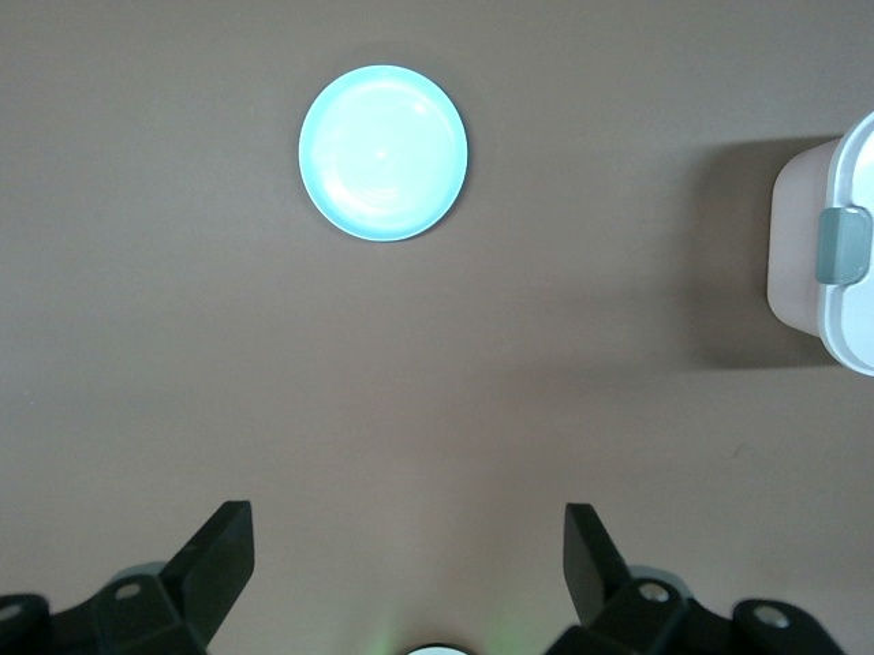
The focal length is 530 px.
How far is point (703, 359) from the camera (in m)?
0.624
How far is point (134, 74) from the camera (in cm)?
58.9
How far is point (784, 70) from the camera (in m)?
0.565
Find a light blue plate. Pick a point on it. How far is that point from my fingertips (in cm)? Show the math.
Where the fingertips would meet: pixel (408, 533), depth ~ 16.4 cm
Light blue plate: pixel (384, 142), depth ~ 58.6 cm
Forward = object depth - fingertip depth = 58.6 - 16.4 = 42.2 cm
Right of the fingertips ~ -5.3 cm
Down from the fingertips ~ -27.4 cm
Straight-line distance = sqrt(forward**2 + right**2 + down**2) = sqrt(42.2**2 + (-5.3)**2 + (-27.4)**2) = 50.6 cm
